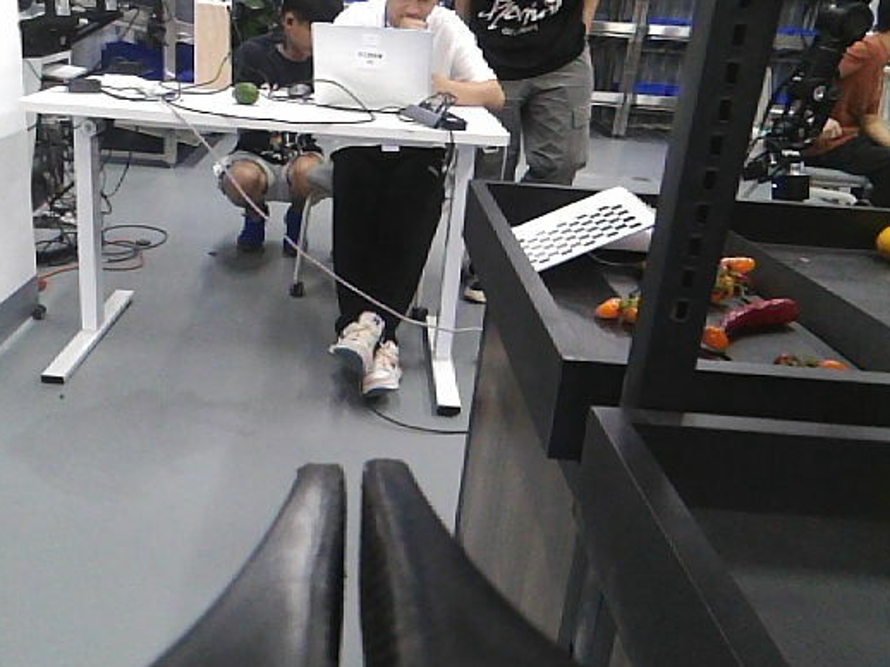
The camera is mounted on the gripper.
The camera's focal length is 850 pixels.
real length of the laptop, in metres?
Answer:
~0.31 meters
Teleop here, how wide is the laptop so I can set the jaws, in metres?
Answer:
~0.20 meters
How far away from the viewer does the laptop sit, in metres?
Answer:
~2.22 meters
